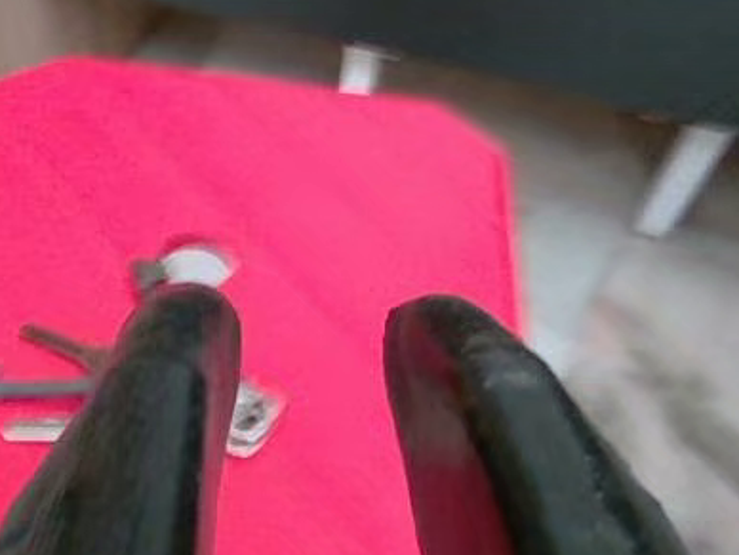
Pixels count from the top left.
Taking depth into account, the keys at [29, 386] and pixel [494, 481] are 22.4 centimetres apart.
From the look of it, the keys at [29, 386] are 24.9 centimetres from the camera.
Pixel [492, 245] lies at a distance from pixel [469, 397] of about 26.9 centimetres.
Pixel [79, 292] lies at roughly 28.2 centimetres from the camera.
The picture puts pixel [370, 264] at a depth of 31.6 centimetres.
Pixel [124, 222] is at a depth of 31.1 centimetres.
